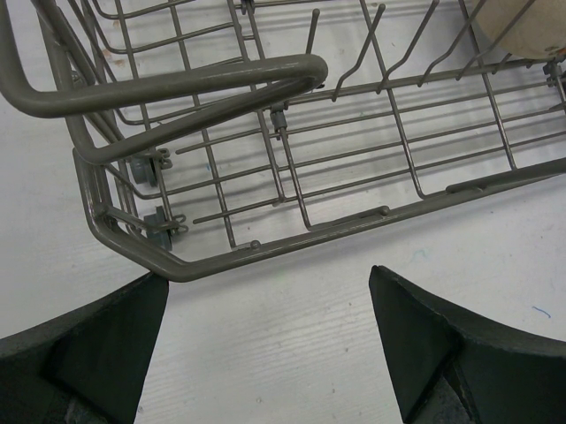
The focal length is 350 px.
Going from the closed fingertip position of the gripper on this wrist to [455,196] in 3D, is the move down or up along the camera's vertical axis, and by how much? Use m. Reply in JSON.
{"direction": "up", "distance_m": 0.037}

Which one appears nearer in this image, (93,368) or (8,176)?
(93,368)

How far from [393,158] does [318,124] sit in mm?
81

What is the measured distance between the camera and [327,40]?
0.33 meters

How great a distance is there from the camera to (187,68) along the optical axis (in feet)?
0.98

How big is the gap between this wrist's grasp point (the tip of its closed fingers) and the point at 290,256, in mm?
157

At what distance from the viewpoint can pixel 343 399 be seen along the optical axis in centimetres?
30.0

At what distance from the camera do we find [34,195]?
26.4cm

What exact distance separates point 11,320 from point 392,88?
1.240 feet

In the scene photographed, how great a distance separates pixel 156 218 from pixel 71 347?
21.2cm

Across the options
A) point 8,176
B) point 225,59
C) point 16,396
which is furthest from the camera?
point 225,59

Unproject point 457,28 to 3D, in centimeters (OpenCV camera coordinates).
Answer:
(18.3, -20.2, 37.0)

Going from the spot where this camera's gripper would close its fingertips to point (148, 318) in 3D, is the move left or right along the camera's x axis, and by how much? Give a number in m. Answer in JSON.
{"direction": "left", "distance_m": 0.043}

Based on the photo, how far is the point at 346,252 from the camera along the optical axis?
0.32 m

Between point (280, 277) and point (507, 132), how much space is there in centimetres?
29.2

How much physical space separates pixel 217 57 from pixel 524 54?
279mm

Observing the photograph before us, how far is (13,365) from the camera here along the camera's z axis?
63mm

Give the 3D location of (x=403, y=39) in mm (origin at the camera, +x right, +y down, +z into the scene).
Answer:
(119, -182, 353)

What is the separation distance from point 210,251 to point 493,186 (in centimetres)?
22.6

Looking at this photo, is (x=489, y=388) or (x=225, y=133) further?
(x=225, y=133)

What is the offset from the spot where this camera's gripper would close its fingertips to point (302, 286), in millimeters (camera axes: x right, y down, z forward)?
(21, 39, 156)

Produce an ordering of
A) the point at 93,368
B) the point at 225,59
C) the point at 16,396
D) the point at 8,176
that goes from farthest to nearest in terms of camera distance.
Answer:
the point at 225,59 → the point at 8,176 → the point at 93,368 → the point at 16,396

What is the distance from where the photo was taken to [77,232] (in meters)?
0.27

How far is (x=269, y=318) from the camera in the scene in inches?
11.58

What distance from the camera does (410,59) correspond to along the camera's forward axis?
1.155 ft

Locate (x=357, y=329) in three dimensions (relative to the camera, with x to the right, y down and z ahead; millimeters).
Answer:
(62, 104, 310)

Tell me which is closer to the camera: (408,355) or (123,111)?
(408,355)
